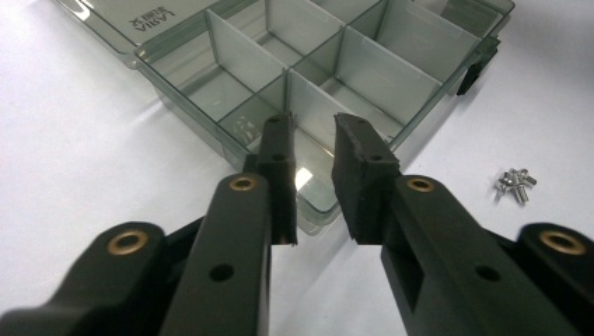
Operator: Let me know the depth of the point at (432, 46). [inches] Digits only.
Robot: 7.8
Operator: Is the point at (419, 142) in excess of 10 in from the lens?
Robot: No
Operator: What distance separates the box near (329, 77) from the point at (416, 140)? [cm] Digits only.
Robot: 7.0
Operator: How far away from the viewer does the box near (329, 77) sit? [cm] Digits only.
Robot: 20.5
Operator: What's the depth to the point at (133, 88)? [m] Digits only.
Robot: 0.193
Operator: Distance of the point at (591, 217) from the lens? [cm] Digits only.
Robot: 17.6
